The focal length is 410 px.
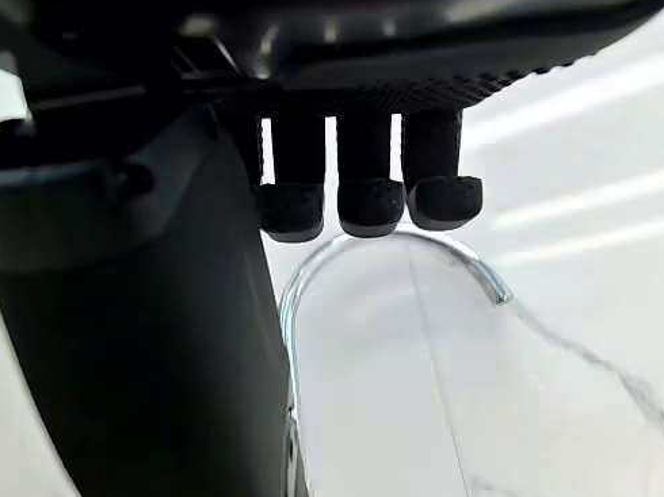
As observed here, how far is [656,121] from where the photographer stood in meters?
0.40

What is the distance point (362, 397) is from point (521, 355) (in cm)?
14.8

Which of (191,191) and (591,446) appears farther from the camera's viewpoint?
(591,446)

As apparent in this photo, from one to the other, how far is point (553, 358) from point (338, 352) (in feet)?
0.64

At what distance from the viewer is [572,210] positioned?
0.40 meters

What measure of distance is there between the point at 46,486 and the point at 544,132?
67.9 centimetres

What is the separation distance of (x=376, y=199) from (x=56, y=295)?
0.09 m

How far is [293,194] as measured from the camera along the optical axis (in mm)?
124

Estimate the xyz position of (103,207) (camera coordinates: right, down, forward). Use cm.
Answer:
(-2.6, -0.5, 4.6)

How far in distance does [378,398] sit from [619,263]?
0.25 m

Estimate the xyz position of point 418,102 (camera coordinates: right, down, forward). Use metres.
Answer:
(0.018, -0.031, 0.085)

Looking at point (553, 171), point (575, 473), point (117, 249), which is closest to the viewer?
point (117, 249)

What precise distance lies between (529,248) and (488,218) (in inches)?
1.91

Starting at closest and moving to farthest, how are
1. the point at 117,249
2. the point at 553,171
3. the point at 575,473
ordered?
the point at 117,249, the point at 575,473, the point at 553,171

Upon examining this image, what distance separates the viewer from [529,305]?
37.6cm

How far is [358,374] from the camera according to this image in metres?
0.40

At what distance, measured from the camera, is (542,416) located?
34.1cm

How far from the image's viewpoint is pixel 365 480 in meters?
0.37

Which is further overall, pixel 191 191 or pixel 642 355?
pixel 642 355

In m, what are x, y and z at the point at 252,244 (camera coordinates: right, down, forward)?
(-0.013, -0.001, 0.068)

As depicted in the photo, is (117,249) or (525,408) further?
(525,408)

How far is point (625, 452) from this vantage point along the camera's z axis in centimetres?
31.5

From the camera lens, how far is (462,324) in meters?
0.39
